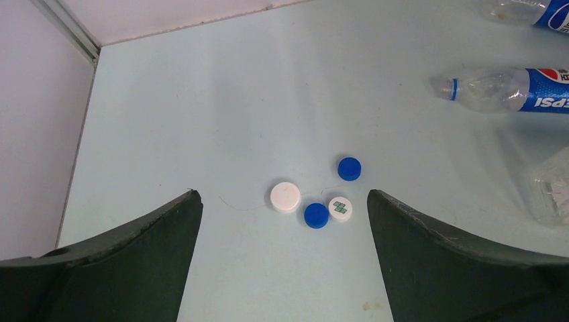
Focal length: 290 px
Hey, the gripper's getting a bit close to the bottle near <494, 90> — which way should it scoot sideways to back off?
left
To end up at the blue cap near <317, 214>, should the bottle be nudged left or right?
left
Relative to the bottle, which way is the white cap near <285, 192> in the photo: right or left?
left
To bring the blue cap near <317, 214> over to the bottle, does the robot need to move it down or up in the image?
up
